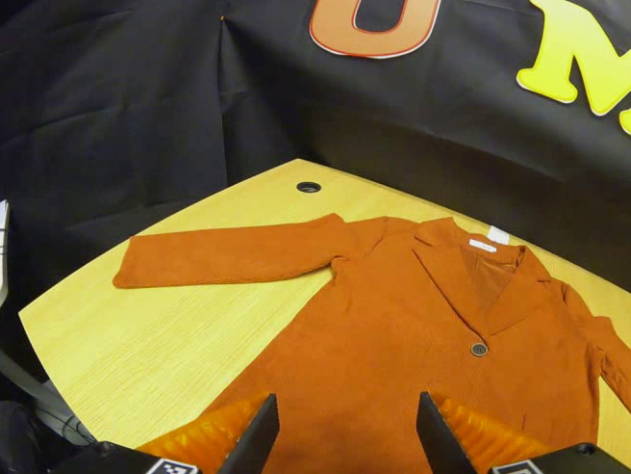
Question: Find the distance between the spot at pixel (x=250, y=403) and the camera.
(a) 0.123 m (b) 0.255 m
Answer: (a) 0.123 m

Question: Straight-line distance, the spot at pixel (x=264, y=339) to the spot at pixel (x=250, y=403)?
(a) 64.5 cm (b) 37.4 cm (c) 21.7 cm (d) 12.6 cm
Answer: (c) 21.7 cm

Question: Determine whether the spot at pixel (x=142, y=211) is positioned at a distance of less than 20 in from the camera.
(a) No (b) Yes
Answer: (a) No

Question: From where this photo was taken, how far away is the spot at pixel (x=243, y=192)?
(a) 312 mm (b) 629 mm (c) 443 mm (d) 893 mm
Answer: (b) 629 mm

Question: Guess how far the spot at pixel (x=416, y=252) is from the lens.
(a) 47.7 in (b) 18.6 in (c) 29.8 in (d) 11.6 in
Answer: (b) 18.6 in

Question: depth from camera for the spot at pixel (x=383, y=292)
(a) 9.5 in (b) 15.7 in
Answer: (b) 15.7 in

